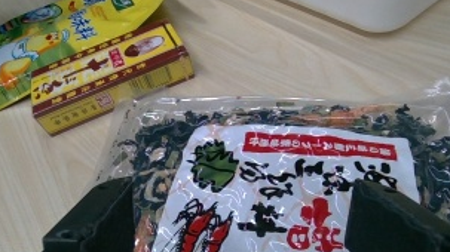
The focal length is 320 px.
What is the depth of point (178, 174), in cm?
17.9
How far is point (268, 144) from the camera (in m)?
0.18
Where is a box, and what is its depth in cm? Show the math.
Location: (138, 64)
Edge pixels: (33, 107), (182, 45)
Span in pixels = √((182 − 33)² + (107 − 45)²) = 161 px
Actual span ≈ 11.7 cm
Depth = focal length × actual span ÷ span in pixels = 320 × 11.7 ÷ 161 = 23.3 cm
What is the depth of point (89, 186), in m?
0.21
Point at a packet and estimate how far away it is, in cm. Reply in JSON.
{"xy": [66, 27], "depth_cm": 29.3}
